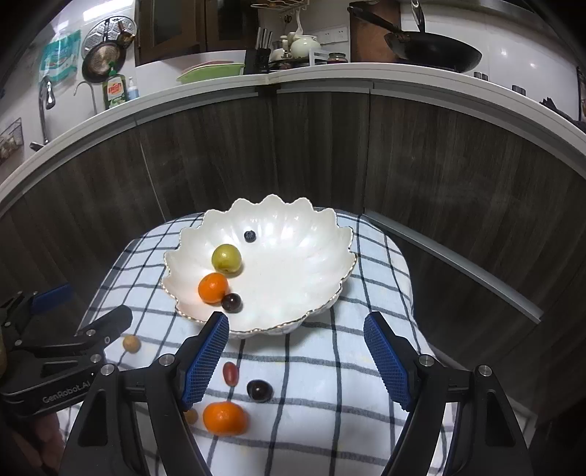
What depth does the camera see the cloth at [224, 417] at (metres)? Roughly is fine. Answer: Approximately 0.16 metres.
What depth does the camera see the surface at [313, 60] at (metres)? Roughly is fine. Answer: Approximately 0.78 metres.
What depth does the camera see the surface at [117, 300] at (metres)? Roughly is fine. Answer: Approximately 0.31 metres.
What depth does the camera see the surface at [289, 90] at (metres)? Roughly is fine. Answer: Approximately 0.57 metres.
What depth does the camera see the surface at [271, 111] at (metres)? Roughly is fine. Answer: Approximately 0.67 metres.
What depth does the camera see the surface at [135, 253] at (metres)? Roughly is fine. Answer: Approximately 0.42 metres.
